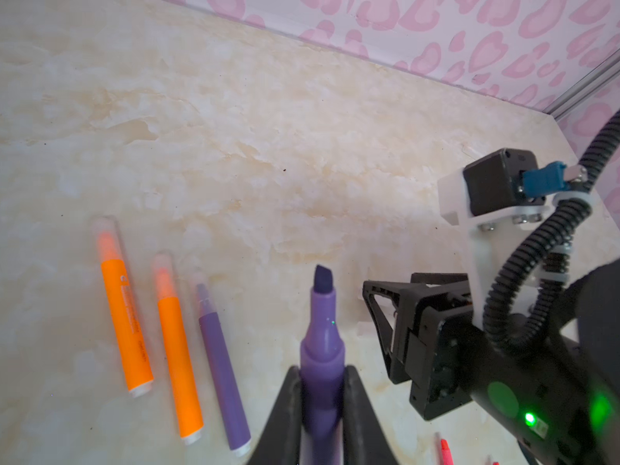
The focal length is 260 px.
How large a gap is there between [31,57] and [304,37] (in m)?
0.355

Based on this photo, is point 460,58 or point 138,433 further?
point 460,58

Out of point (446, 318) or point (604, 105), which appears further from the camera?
point (604, 105)

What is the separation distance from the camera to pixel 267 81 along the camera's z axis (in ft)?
1.199

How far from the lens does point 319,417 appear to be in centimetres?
8.4

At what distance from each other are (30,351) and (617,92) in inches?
39.67

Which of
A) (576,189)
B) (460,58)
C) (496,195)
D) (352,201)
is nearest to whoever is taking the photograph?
(576,189)

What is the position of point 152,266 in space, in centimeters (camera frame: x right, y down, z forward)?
(-13.6, 2.8, 23.3)

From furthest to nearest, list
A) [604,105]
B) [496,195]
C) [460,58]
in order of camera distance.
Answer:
[604,105] > [460,58] > [496,195]

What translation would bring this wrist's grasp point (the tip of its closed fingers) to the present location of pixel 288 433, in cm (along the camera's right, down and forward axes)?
(-1.0, -0.4, -3.1)

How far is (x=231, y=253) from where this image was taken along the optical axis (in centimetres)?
25.6

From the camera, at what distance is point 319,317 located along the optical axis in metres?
0.079

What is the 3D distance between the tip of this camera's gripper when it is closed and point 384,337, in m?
0.120

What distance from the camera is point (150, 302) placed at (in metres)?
0.223

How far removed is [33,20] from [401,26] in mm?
506

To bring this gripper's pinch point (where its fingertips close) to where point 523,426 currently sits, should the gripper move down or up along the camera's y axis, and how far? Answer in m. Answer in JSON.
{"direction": "down", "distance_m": 0.035}

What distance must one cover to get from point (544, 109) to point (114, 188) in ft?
3.018

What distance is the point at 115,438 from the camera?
0.184 meters

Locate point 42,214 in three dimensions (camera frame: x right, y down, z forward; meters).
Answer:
(-0.220, -0.014, 0.225)

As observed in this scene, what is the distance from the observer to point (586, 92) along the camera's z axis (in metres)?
0.575

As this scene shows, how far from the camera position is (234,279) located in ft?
0.813

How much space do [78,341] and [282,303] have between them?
0.153 meters

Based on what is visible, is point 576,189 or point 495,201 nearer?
point 576,189

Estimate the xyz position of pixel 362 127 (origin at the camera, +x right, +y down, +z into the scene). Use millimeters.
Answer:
(80, -148, 386)

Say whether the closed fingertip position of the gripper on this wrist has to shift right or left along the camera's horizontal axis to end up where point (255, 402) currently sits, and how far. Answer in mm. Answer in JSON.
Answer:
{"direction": "left", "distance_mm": 48}

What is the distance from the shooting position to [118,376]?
19.8cm

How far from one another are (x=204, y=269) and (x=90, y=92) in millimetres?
217
